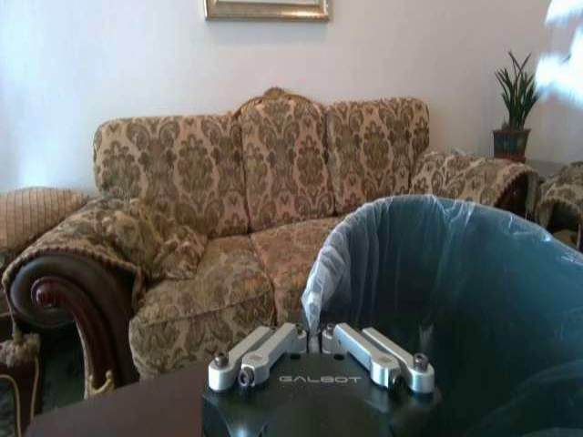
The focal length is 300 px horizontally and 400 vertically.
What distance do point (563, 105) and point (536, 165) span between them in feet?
2.561

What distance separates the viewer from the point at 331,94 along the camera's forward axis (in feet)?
6.898

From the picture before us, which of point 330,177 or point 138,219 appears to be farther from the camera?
point 330,177

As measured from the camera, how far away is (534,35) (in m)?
2.557

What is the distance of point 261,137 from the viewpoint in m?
1.728

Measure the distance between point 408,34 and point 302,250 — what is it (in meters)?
1.635

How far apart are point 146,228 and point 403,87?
6.394 ft

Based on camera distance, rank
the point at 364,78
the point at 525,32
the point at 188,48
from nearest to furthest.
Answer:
the point at 188,48, the point at 364,78, the point at 525,32

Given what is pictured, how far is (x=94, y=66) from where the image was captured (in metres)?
1.666

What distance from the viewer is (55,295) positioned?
97.0 cm

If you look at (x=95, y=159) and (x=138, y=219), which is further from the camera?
(x=95, y=159)

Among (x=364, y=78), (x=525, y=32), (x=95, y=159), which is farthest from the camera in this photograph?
(x=525, y=32)

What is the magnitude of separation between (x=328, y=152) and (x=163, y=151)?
3.124 ft

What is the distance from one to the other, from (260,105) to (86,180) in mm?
1084

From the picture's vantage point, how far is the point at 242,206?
1695mm

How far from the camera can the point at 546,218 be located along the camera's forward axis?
146.0 centimetres

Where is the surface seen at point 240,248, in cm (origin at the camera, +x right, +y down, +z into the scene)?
(-27.1, 10.3, 149.9)

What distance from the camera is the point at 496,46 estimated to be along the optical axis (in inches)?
96.82

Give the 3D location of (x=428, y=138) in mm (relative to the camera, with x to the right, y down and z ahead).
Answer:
(923, -423, 2029)

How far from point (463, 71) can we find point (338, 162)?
1.389m

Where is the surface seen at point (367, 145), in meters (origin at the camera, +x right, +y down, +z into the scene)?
(0.463, -0.360, 1.877)

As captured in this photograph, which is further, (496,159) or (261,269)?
(496,159)

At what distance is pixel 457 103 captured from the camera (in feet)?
7.991
